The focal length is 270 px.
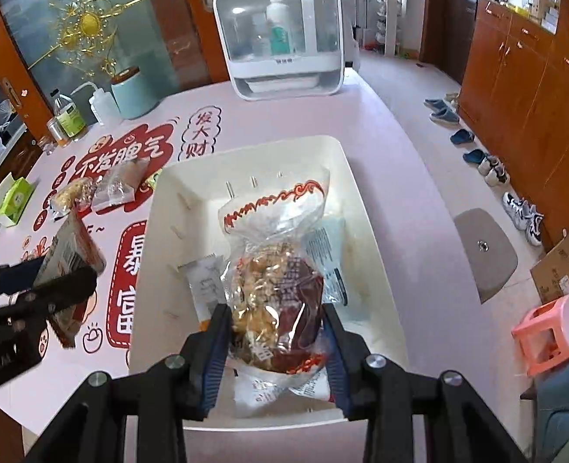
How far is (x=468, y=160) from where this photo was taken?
1355 mm

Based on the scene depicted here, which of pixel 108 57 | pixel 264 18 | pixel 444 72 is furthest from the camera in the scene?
pixel 444 72

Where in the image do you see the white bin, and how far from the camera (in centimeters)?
(169,185), 33.2 centimeters

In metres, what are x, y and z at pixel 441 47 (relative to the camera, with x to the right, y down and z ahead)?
(1.732, -2.013, 2.010)

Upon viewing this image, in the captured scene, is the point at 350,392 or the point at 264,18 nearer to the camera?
the point at 350,392

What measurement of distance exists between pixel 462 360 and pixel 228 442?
27.7cm

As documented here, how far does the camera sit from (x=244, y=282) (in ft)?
0.362

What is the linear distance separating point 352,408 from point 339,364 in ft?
0.063

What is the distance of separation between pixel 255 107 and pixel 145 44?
41.2cm

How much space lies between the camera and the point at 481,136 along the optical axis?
56.42 inches

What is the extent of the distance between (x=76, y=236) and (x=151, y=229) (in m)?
0.155

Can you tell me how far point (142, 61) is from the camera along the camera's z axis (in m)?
0.577

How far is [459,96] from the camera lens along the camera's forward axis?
5.039 ft

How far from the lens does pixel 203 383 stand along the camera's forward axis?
0.067 meters

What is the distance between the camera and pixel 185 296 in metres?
0.311

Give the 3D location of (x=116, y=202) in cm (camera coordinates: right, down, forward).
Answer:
(-28.8, -5.3, 39.2)

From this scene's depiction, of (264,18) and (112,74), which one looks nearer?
(264,18)

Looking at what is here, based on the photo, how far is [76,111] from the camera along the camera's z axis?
56.5 centimetres

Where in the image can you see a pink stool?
[552, 334]
